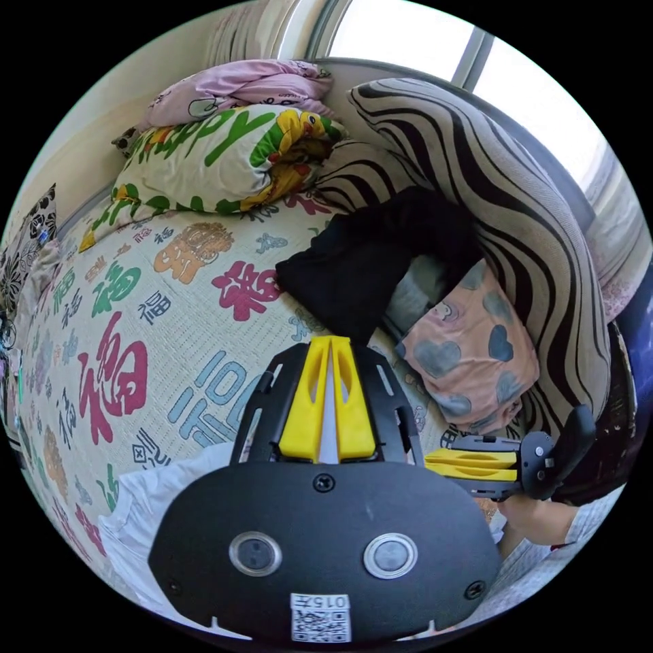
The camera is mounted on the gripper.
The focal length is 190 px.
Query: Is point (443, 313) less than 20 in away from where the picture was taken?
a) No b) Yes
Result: b
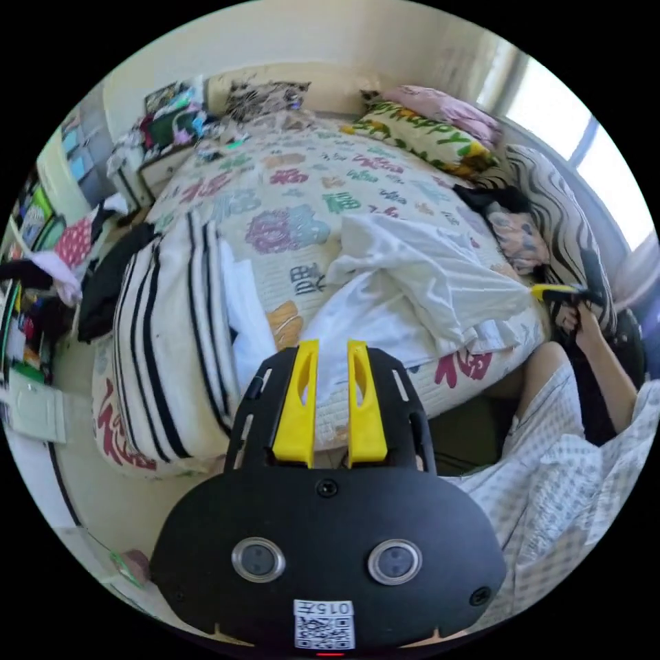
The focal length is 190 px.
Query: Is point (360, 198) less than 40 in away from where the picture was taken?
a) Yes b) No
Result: a
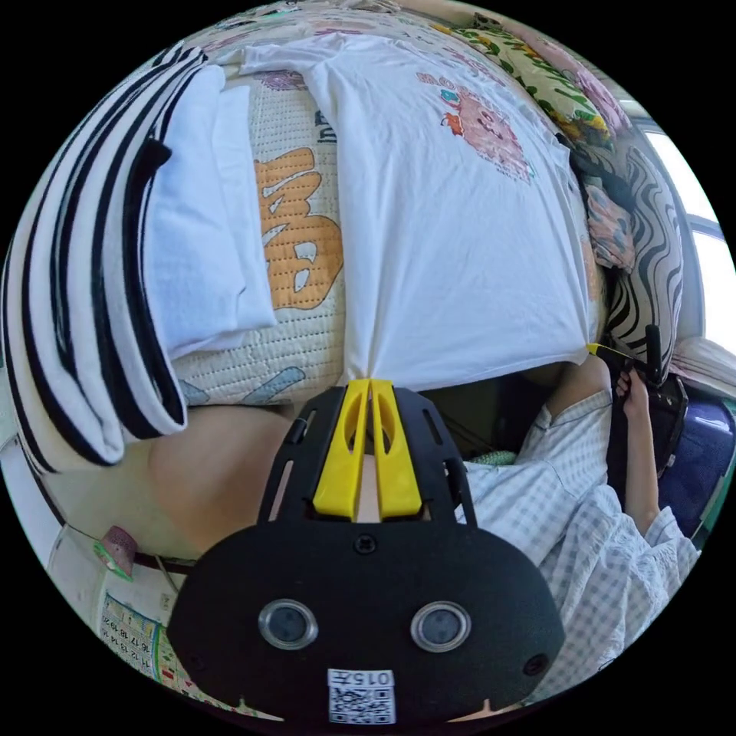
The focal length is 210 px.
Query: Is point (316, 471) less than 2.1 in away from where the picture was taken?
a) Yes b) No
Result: b
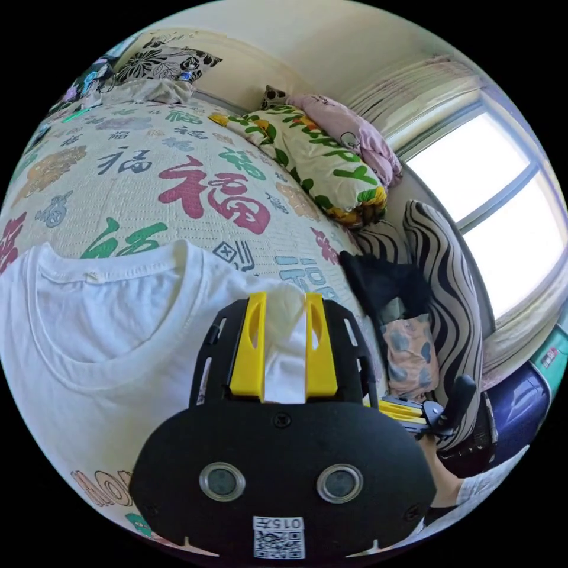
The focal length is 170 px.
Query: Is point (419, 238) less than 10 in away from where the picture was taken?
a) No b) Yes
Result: a
